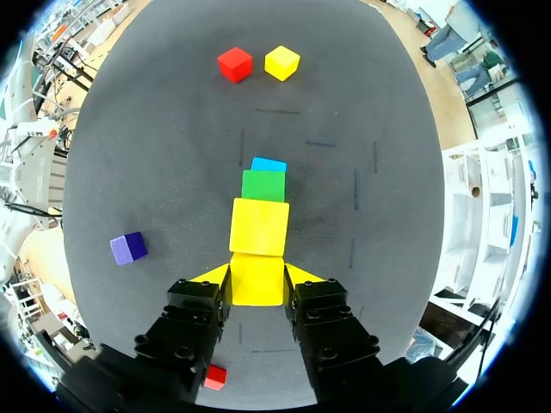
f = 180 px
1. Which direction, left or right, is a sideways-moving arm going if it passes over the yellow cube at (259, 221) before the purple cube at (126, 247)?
left
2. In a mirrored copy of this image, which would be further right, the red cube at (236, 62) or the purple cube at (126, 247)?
the purple cube
